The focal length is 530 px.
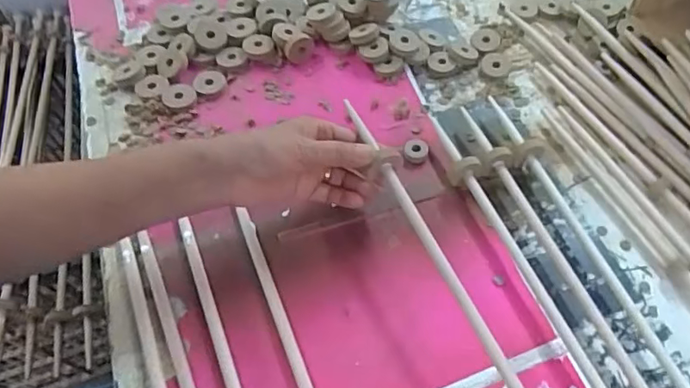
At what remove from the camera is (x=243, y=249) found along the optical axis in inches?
19.95

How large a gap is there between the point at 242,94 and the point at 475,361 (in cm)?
38.9

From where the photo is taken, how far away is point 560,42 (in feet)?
2.056

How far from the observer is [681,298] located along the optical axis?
0.436 meters

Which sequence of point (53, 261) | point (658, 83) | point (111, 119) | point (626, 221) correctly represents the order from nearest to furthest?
point (53, 261)
point (626, 221)
point (658, 83)
point (111, 119)

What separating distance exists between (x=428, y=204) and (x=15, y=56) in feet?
2.972

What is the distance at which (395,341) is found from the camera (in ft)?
1.468

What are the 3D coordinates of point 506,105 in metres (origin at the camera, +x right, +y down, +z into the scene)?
(0.185, -0.102, 0.590)

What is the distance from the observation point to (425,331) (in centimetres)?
44.6

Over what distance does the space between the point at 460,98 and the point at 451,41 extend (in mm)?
85

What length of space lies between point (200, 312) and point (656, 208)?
439 millimetres

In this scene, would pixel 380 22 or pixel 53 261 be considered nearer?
pixel 53 261

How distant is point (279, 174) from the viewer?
17.88 inches

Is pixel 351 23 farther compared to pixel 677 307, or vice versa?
pixel 351 23

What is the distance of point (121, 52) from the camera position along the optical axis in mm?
674

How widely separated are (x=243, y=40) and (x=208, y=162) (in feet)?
0.883

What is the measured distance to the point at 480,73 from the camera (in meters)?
0.612

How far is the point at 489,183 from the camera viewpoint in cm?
52.5

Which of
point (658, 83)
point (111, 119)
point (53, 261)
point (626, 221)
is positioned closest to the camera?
point (53, 261)

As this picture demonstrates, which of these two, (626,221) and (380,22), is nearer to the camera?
(626,221)

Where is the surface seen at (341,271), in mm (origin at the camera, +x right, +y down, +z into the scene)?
(-1, 72, 493)

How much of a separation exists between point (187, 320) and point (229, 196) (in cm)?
11.7

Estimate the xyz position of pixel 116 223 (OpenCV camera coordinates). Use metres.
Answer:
(-0.173, 0.023, 0.439)
